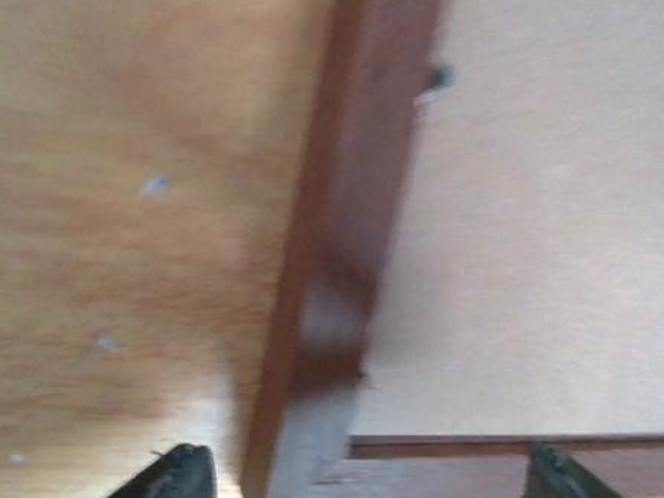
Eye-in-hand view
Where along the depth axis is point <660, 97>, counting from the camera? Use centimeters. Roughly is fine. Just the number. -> 14
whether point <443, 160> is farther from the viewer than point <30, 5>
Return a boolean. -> true
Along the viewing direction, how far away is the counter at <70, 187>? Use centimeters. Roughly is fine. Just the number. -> 10
